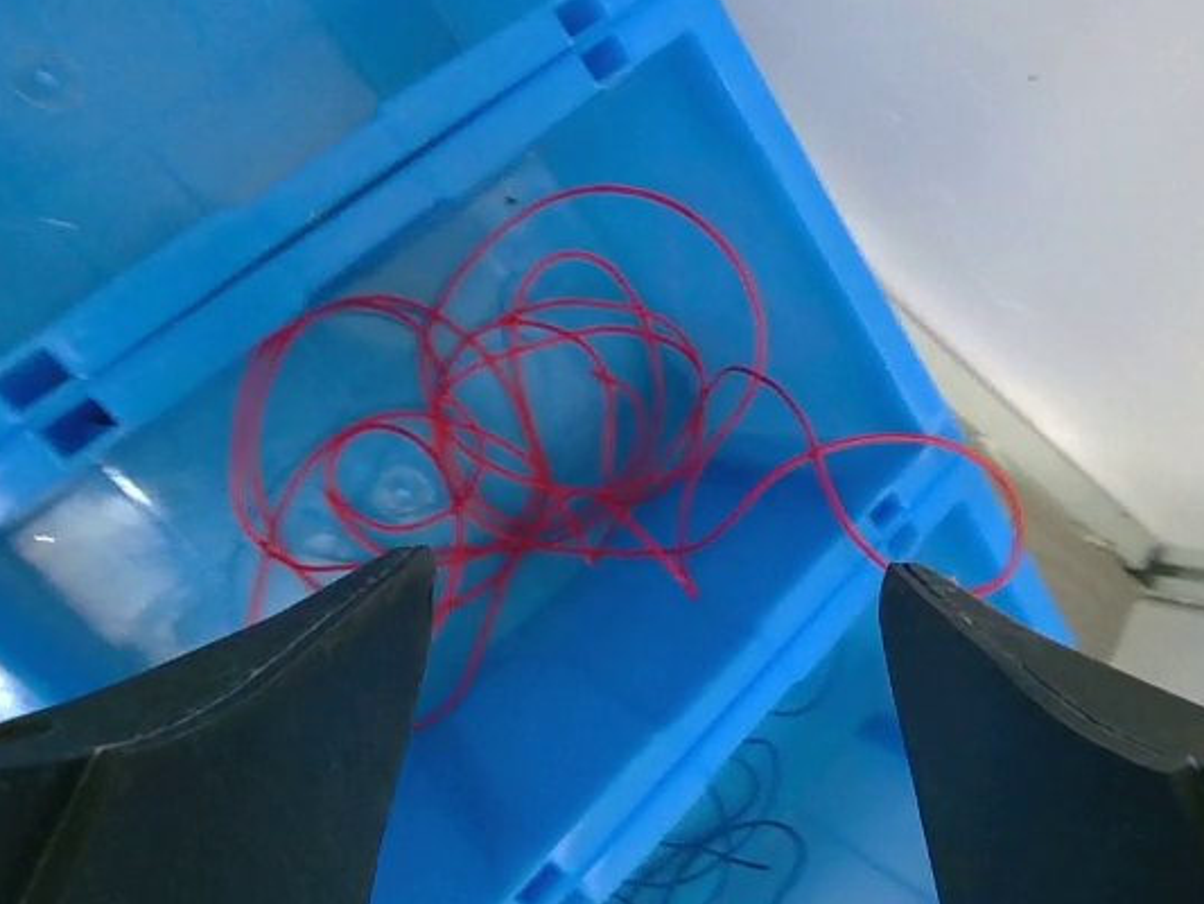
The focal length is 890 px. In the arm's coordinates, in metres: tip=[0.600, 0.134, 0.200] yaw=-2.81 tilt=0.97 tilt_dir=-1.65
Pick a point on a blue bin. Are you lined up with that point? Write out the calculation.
Blue bin: pixel (166, 98)
Where the gripper would land, going straight down: (410, 514)
Error right in the picture ~ -0.072 m
Error up in the picture ~ 0.121 m
Picture right, in the arm's axes = (cos(yaw), sin(yaw)) = (cos(-2.81), sin(-2.81)) = (-0.946, -0.326)
Picture up, in the arm's axes = (-sin(yaw), cos(yaw)) = (0.326, -0.946)
Move = error right * picture right + error up * picture up = -0.072 * (-0.946, -0.326) + 0.121 * (0.326, -0.946) = (0.108, -0.091) m
Target = tip + move = (0.600, 0.134) + (0.108, -0.091) = (0.708, 0.043) m
Length of the move = sqrt(0.108**2 + (-0.091)**2) = 0.141 m
Lined up (within 0.02 m)? 0.141 >= 0.02, so no
